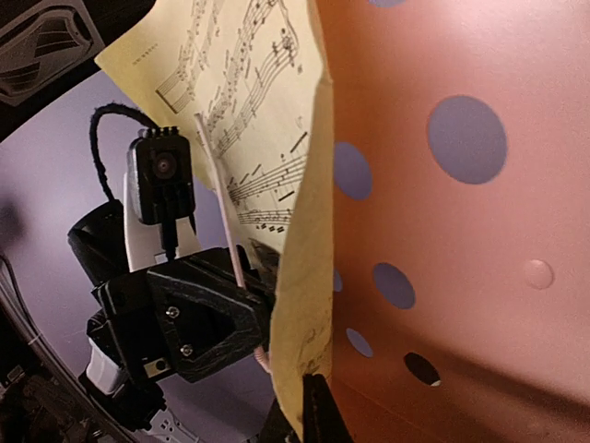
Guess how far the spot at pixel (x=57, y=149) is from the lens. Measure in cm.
49.4
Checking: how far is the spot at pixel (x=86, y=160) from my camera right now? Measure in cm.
51.8
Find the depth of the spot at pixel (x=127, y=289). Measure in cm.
14.4
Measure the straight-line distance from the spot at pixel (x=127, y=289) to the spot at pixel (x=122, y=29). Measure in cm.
303.8
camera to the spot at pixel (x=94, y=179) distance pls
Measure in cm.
52.7
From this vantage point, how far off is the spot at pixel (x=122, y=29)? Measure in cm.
213.4
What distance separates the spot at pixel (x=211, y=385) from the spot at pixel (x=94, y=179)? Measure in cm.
51.8
